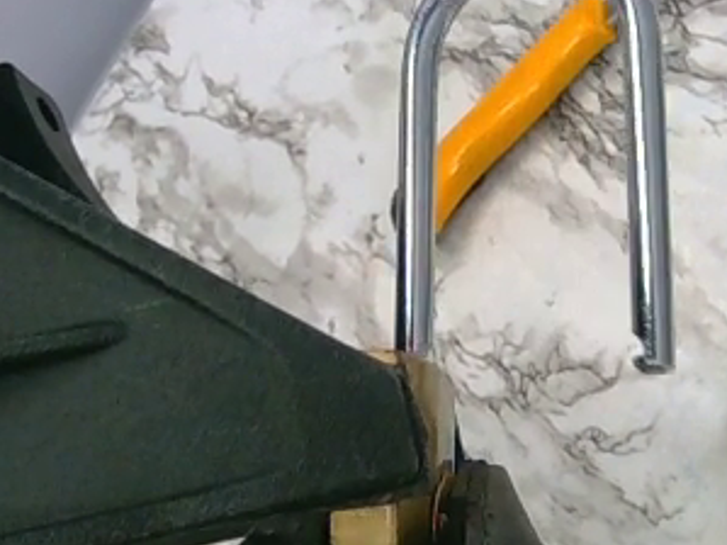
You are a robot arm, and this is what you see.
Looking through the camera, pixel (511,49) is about 17.1 in away.
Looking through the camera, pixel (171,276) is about 4.5 in away.
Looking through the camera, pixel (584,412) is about 14.1 in away.
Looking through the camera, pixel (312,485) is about 4.2 in away.
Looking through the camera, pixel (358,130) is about 18.6 in away.
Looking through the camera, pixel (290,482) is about 4.2 in away.
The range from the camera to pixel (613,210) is 14.9 in.
